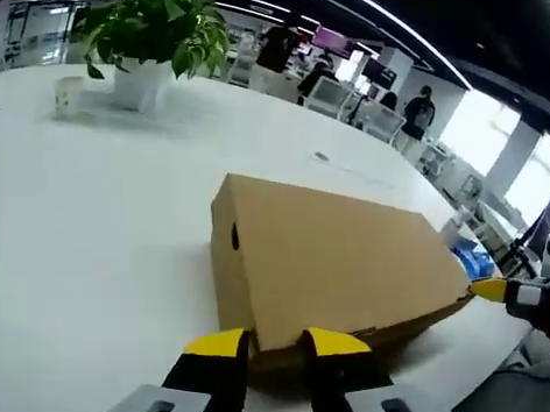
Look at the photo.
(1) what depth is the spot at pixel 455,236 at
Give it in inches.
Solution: 16.7 in
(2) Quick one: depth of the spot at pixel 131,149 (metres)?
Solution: 0.350 m
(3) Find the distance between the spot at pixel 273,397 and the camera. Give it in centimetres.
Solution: 15.6 cm
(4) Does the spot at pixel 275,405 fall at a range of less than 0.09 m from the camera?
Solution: no
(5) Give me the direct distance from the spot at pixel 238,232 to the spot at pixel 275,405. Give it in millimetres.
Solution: 146 mm
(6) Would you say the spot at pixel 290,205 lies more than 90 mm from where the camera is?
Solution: yes
